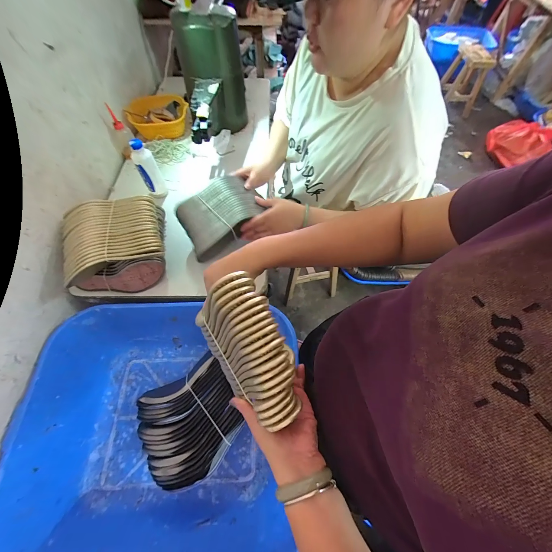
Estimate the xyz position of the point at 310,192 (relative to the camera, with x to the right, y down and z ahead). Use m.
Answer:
(0.094, -0.225, 0.647)

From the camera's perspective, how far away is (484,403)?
143 mm

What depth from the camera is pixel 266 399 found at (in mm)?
275

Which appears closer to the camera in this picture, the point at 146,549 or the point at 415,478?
the point at 415,478

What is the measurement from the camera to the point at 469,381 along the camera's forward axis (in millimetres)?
153

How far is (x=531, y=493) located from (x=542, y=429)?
31 mm

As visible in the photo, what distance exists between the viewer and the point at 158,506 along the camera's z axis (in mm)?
552

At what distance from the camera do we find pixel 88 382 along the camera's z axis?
0.632 meters

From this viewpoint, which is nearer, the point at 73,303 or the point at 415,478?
the point at 415,478

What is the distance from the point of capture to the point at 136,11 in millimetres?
978

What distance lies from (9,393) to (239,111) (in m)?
1.164

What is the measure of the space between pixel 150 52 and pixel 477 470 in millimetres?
1734

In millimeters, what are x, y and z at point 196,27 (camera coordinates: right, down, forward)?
(-234, -735, 715)

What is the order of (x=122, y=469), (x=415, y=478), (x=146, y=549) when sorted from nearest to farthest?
(x=415, y=478), (x=146, y=549), (x=122, y=469)

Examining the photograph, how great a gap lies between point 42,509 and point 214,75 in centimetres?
125.6

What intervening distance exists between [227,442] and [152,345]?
0.347 meters

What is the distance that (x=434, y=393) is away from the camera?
6.28 inches

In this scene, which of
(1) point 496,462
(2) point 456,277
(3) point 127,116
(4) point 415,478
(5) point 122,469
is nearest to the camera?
(1) point 496,462

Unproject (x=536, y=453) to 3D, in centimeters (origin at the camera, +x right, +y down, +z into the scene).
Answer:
(12.9, 8.9, 12.0)

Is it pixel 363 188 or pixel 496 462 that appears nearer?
pixel 496 462

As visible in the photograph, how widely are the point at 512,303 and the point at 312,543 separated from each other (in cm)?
28.5

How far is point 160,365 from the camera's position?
2.324ft

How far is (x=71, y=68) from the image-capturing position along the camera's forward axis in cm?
68.0
